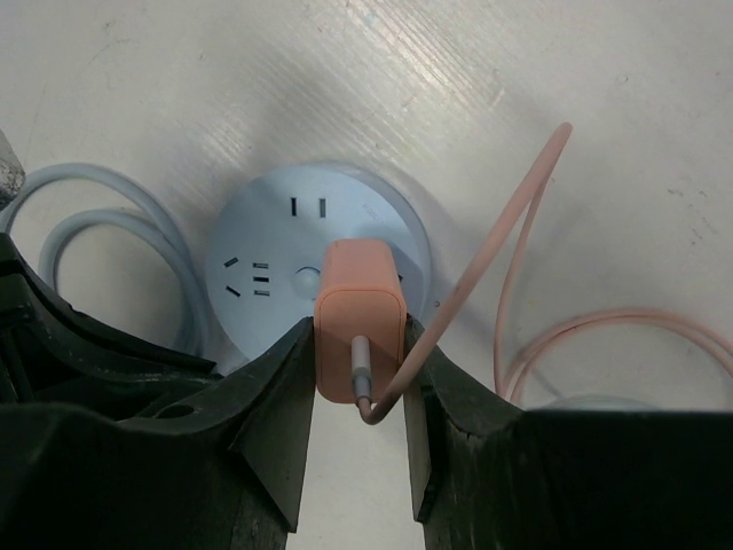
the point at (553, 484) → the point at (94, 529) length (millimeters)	30
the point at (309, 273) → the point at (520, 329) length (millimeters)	101
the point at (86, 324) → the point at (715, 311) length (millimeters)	262
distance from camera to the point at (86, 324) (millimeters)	178
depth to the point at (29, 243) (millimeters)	254
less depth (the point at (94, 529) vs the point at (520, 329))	point at (94, 529)
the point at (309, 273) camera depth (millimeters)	192
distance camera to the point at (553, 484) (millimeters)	30
